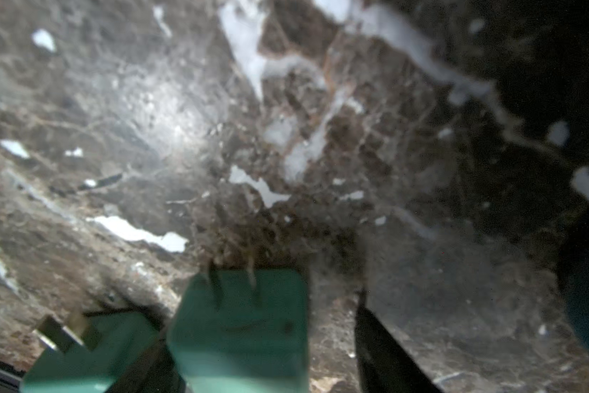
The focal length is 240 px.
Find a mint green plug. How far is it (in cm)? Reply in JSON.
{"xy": [236, 335], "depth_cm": 6.7}
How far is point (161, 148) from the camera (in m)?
0.067
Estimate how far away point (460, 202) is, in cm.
6.8
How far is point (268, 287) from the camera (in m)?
0.078
